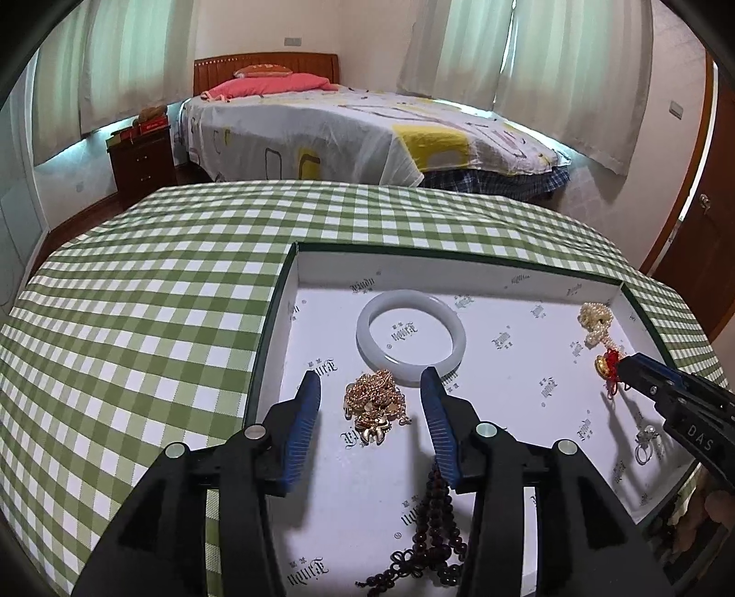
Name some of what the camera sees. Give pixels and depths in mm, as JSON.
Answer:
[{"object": "green checked tablecloth", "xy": [138, 322], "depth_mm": 159}]

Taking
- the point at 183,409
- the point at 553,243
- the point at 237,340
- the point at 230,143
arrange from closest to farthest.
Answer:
1. the point at 183,409
2. the point at 237,340
3. the point at 553,243
4. the point at 230,143

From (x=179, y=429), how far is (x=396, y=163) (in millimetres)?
456

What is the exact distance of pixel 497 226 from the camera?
11.59 inches

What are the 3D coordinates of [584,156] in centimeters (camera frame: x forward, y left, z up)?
(109.5, -122.7, 86.7)

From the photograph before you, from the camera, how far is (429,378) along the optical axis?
0.356ft

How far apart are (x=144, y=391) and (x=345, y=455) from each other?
12.9cm

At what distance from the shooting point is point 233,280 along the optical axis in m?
0.202

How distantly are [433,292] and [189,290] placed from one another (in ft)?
0.632

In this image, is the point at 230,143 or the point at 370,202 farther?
the point at 230,143

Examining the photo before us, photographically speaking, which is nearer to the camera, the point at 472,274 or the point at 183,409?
the point at 183,409

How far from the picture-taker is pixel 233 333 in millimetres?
168

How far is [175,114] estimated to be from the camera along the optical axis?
129.2 centimetres

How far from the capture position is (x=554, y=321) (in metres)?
0.208

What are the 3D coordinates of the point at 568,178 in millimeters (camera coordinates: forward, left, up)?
(1219, -1155, 754)

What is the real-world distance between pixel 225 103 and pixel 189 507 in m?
1.637

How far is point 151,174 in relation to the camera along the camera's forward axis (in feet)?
4.245

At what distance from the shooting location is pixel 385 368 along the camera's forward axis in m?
0.157
